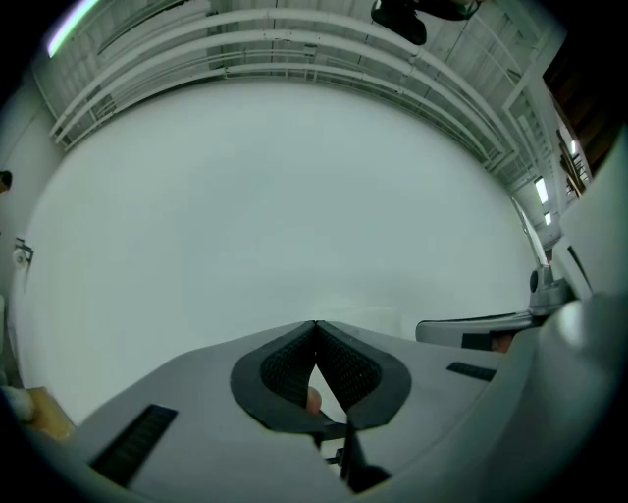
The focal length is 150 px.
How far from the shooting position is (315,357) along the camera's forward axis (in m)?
0.099
